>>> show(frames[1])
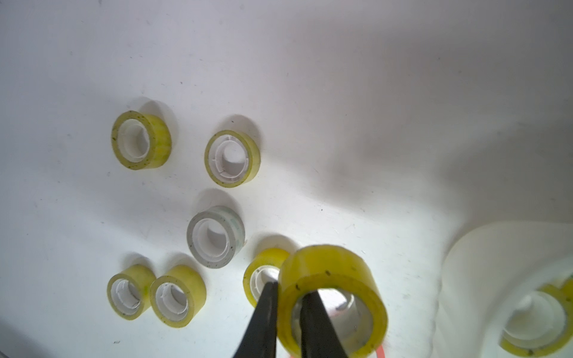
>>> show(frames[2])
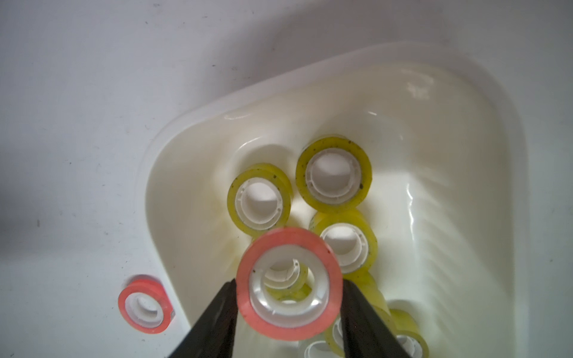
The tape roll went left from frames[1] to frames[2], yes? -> no
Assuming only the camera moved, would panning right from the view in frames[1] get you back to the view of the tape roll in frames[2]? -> no
